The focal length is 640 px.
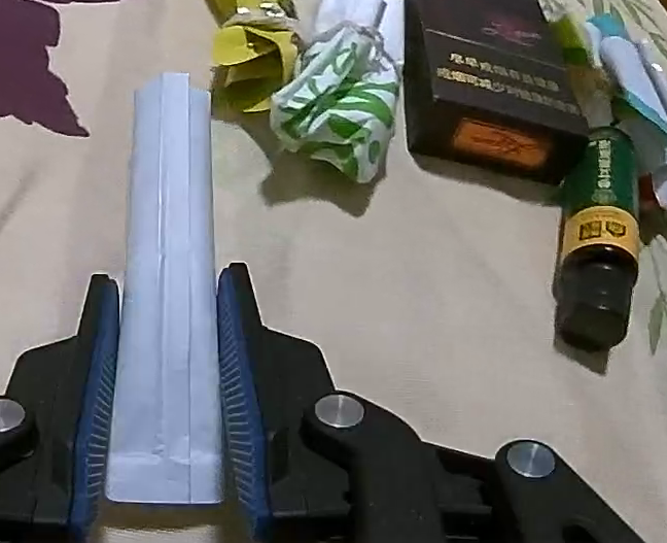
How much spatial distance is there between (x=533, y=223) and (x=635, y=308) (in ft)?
0.140

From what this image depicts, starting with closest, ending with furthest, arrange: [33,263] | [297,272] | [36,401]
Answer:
[36,401]
[33,263]
[297,272]

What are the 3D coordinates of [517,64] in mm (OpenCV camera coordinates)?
(61, -62, 190)

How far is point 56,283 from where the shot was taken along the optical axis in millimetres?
133

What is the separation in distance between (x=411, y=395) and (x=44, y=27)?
15.2 centimetres

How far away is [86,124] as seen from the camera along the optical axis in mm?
157

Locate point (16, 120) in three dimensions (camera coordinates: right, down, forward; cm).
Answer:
(-8.5, -3.9, 15.1)

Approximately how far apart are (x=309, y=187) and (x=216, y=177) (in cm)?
2.5

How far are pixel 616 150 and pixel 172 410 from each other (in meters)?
0.152

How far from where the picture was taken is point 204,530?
116 millimetres

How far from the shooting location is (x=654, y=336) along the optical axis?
0.174 metres

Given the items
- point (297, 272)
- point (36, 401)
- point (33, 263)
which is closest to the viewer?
point (36, 401)

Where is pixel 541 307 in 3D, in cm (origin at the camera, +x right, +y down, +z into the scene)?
(5.8, 1.2, 16.9)

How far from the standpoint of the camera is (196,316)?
0.108m

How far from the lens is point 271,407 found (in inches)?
3.36

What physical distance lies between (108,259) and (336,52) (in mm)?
81

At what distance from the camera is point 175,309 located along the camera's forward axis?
107 mm

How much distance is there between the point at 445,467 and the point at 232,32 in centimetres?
13.7

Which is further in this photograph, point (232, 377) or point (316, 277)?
point (316, 277)

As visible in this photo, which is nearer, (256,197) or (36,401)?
(36,401)

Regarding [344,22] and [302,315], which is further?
[344,22]

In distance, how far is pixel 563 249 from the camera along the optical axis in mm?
172

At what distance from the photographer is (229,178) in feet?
0.536
